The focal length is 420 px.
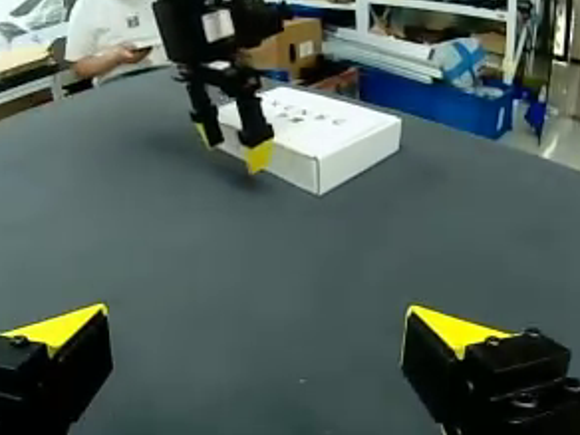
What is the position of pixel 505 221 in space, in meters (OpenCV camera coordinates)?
(0.205, 0.010, 0.362)

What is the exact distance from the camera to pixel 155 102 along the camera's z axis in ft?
2.336

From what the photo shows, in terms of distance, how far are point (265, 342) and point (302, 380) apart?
0.129 ft

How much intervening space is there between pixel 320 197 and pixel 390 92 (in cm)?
228.4

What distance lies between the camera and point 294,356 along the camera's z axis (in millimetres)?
260

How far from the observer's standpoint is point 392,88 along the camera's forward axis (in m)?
2.472

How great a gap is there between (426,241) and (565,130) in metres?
2.691

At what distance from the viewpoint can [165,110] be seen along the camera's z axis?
66.7 centimetres

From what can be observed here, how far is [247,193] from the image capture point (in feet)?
1.412

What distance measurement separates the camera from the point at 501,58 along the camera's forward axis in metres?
2.308

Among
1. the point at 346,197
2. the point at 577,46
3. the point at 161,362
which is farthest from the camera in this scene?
the point at 577,46

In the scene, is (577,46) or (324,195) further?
(577,46)

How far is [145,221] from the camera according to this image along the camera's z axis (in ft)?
1.286

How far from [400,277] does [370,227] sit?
69mm

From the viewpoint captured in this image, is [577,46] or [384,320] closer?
[384,320]

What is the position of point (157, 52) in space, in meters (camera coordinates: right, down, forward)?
(-0.550, -0.682, 1.586)

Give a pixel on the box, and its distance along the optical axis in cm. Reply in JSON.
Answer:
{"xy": [324, 138], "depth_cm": 43.6}

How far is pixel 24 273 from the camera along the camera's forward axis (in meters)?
0.323
